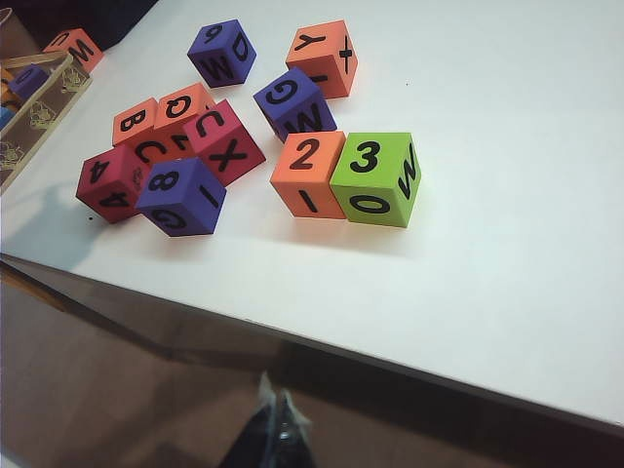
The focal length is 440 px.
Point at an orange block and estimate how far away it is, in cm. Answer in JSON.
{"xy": [306, 165], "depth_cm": 34.0}
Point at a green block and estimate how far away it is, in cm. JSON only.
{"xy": [375, 179], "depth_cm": 30.8}
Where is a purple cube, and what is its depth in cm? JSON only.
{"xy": [180, 199], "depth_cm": 37.1}
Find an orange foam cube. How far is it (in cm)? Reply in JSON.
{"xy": [74, 41], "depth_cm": 67.0}
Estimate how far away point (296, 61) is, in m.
0.423
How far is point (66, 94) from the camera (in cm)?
64.9
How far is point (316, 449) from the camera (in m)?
1.006
